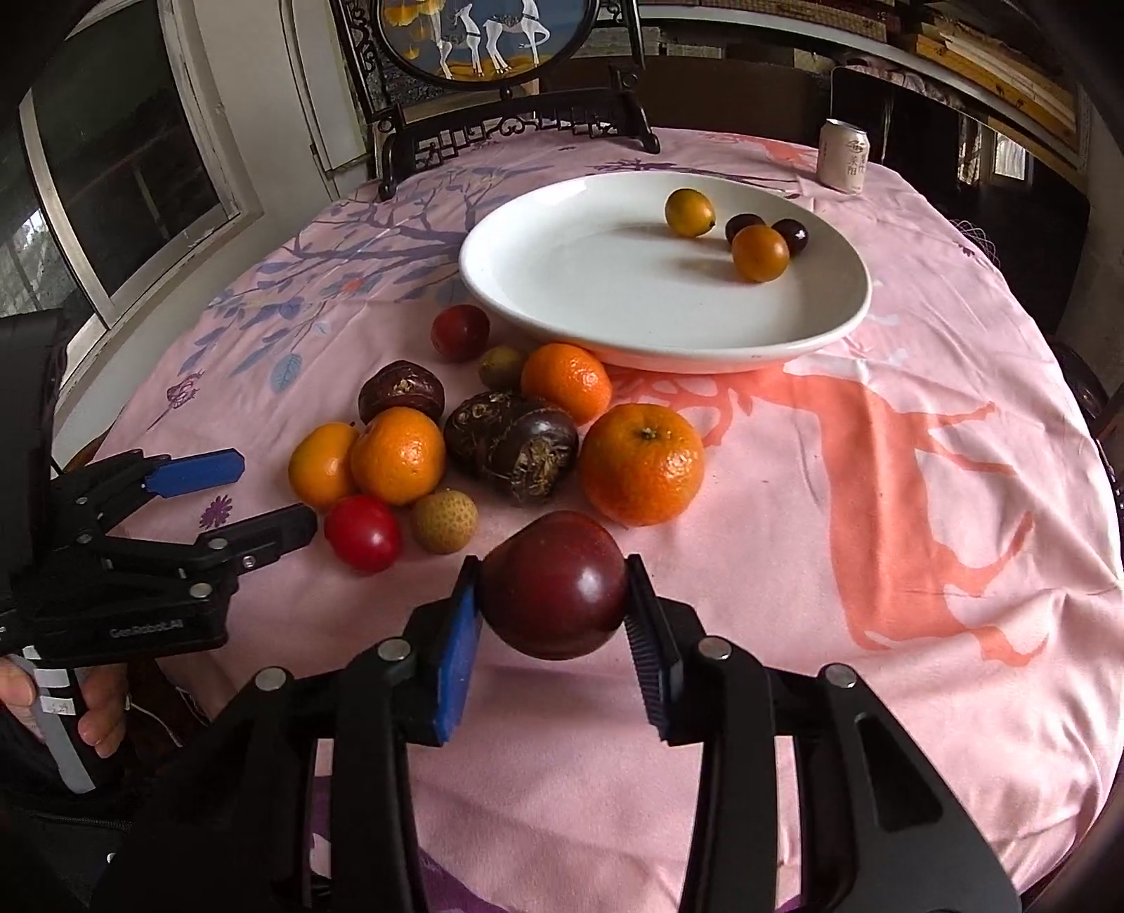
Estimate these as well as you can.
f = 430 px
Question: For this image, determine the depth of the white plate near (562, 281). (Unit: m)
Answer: 0.253 meters.

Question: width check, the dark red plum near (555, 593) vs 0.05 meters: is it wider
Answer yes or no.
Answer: No.

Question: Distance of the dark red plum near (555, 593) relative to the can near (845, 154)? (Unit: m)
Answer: 0.559 meters.

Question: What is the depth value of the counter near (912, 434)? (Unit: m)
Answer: 0.158 meters.

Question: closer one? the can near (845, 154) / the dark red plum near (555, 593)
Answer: The dark red plum.

